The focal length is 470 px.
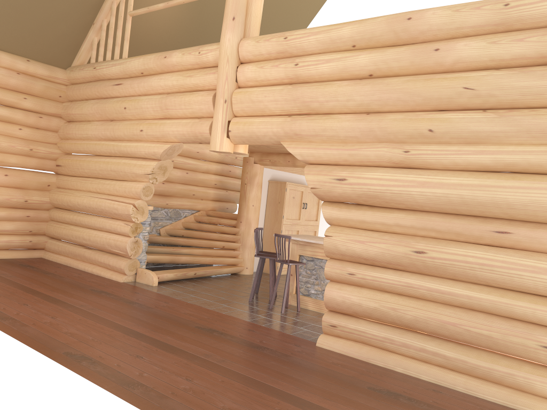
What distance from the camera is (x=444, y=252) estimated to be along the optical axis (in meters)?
5.50

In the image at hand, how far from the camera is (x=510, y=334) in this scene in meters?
5.02

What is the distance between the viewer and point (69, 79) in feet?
36.0

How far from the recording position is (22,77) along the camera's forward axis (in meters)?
10.2

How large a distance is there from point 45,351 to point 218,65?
5.00 m

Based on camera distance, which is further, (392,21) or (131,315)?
(131,315)

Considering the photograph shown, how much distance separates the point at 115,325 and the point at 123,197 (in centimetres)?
385

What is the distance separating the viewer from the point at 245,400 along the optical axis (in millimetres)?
4406

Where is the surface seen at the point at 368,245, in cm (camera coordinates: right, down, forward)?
(122, 52, 607)

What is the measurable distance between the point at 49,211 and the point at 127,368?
7327mm

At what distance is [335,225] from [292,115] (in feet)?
6.00

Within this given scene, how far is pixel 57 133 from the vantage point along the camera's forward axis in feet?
36.1

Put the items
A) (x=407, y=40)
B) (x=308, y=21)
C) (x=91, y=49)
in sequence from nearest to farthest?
(x=407, y=40), (x=91, y=49), (x=308, y=21)

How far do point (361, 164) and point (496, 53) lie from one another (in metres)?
2.04

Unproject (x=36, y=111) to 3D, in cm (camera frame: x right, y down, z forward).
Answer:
(-528, -209, 1054)

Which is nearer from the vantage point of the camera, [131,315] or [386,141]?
[386,141]

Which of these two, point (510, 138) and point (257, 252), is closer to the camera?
point (510, 138)

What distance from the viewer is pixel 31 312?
6.48 m

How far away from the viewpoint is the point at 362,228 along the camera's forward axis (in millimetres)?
6331

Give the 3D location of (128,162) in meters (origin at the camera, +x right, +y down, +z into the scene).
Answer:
(-2.89, -0.85, 9.45)

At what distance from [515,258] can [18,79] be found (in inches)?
395

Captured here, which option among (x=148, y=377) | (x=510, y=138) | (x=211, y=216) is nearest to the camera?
(x=148, y=377)

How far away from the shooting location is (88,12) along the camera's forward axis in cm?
1033
